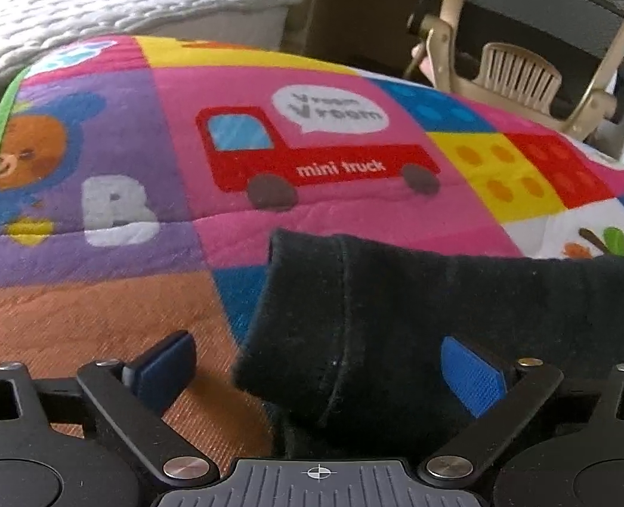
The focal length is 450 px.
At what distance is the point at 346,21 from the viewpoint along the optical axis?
1.452 m

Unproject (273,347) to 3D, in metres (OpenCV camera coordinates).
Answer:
(-0.013, 0.031, 0.145)

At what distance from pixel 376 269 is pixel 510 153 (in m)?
0.244

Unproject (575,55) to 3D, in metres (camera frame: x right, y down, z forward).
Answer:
(0.606, -0.446, 0.826)

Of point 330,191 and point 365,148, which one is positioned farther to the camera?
point 365,148

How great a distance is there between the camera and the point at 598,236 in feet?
0.960

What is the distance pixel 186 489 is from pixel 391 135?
279mm

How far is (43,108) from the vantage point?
0.230m

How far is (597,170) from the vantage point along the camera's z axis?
383mm

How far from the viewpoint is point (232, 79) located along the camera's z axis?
0.291 metres

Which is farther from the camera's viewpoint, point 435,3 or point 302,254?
point 435,3

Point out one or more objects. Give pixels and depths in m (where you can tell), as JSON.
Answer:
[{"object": "mat", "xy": [315, 169], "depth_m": 0.251}, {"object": "black garment", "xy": [465, 331]}]

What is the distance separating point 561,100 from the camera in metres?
0.882

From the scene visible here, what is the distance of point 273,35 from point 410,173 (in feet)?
3.187

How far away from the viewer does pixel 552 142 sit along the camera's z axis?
39.1cm

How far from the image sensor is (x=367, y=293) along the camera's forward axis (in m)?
0.159

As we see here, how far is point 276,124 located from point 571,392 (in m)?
0.228

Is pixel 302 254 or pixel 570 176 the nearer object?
pixel 302 254
